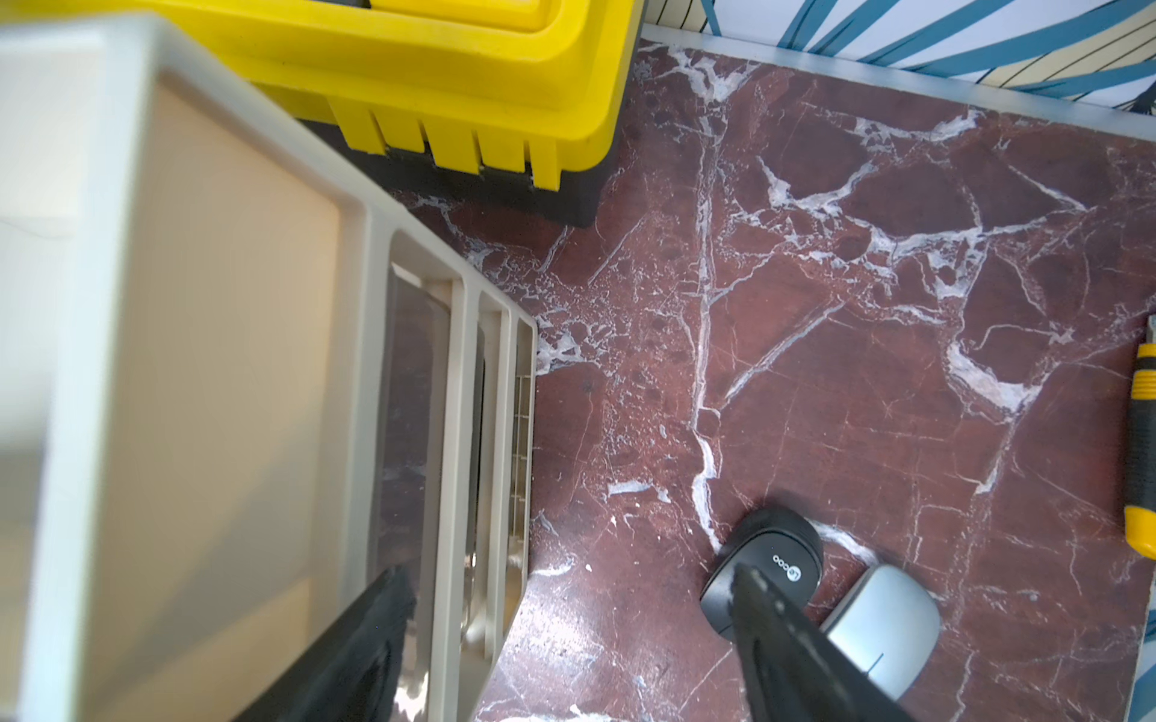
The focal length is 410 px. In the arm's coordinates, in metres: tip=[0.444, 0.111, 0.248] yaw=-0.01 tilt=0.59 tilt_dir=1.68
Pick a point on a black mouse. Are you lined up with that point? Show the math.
Black mouse: at (772, 543)
Going straight down, the gripper lands at: (592, 460)
Gap right in the image ≈ 0.127 m
Gap up in the image ≈ -0.047 m
Image right, in the arm's axes = (cos(yaw), sin(yaw)) = (cos(-0.01), sin(-0.01)) = (1.000, -0.010)
Image up, in the arm's axes = (-sin(yaw), cos(yaw)) = (0.010, 1.000)
Move = gap right × image right + gap up × image up = 0.127 × (1.000, -0.010) + (-0.047) × (0.010, 1.000) = (0.127, -0.048) m
Target = tip + move = (0.444, 0.111) + (0.127, -0.048) = (0.571, 0.063) m
Length of the move = √(0.127² + (-0.048)²) = 0.136 m
Lined up (within 0.02 m)? 0.136 ≥ 0.02, so no
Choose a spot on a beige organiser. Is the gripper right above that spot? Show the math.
Beige organiser: at (206, 257)
Going straight down, the gripper lands at: (592, 460)
Gap right in the image ≈ -0.060 m
Gap up in the image ≈ 0.061 m
Image right, in the arm's axes = (cos(yaw), sin(yaw)) = (cos(-0.01), sin(-0.01)) = (1.000, -0.010)
Image up, in the arm's axes = (-sin(yaw), cos(yaw)) = (0.010, 1.000)
Move = gap right × image right + gap up × image up = -0.060 × (1.000, -0.010) + 0.061 × (0.010, 1.000) = (-0.059, 0.062) m
Target = tip + move = (0.444, 0.111) + (-0.059, 0.062) = (0.385, 0.173) m
Length of the move = √((-0.059)² + 0.062²) = 0.086 m
Lined up (within 0.02 m)? 0.086 ≥ 0.02, so no
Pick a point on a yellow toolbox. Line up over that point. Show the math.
Yellow toolbox: at (487, 83)
Going straight down, the gripper lands at: (592, 460)
Gap right in the image ≈ -0.042 m
Gap up in the image ≈ 0.170 m
Image right, in the arm's axes = (cos(yaw), sin(yaw)) = (cos(-0.01), sin(-0.01)) = (1.000, -0.010)
Image up, in the arm's axes = (-sin(yaw), cos(yaw)) = (0.010, 1.000)
Move = gap right × image right + gap up × image up = -0.042 × (1.000, -0.010) + 0.170 × (0.010, 1.000) = (-0.040, 0.170) m
Target = tip + move = (0.444, 0.111) + (-0.040, 0.170) = (0.404, 0.281) m
Length of the move = √((-0.040)² + 0.170²) = 0.175 m
Lined up before the move (within 0.02 m)? 0.175 ≥ 0.02, so no
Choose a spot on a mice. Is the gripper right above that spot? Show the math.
Mice: at (881, 625)
Going straight down, the gripper lands at: (592, 460)
Gap right in the image ≈ 0.200 m
Gap up in the image ≈ -0.098 m
Image right, in the arm's axes = (cos(yaw), sin(yaw)) = (cos(-0.01), sin(-0.01)) = (1.000, -0.010)
Image up, in the arm's axes = (-sin(yaw), cos(yaw)) = (0.010, 1.000)
Move = gap right × image right + gap up × image up = 0.200 × (1.000, -0.010) + (-0.098) × (0.010, 1.000) = (0.199, -0.100) m
Target = tip + move = (0.444, 0.111) + (0.199, -0.100) = (0.643, 0.011) m
Length of the move = √(0.199² + (-0.100)²) = 0.223 m
Lined up (within 0.02 m)? 0.223 ≥ 0.02, so no
